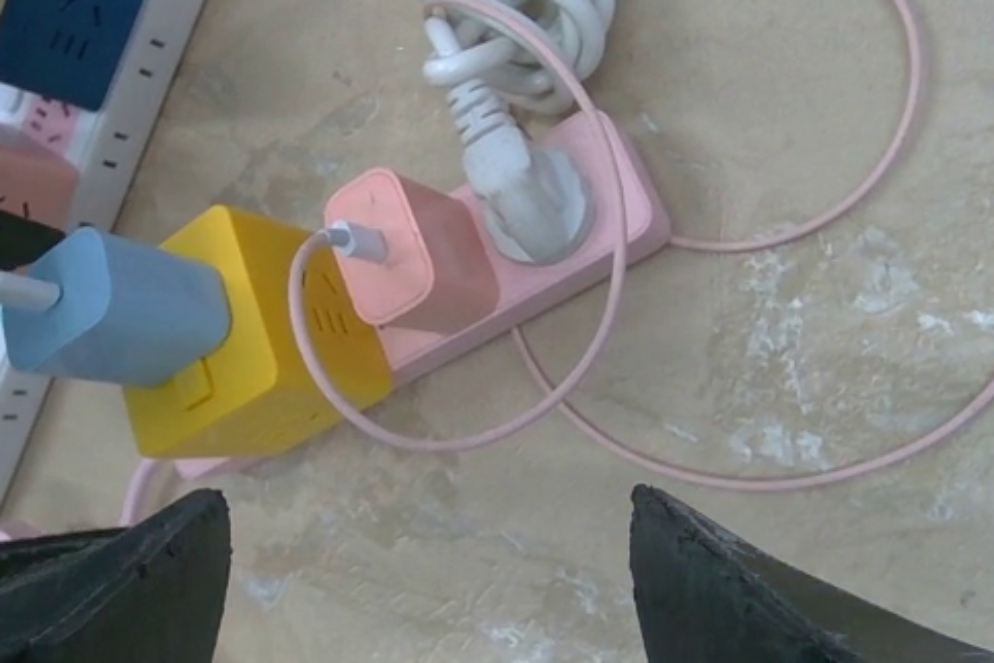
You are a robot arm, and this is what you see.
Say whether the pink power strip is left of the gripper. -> no
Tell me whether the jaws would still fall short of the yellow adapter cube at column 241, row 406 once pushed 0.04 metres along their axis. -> yes
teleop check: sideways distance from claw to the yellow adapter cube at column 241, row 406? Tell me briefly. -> Estimate: 0.053 metres left.
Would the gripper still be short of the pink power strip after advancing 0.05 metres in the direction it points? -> yes
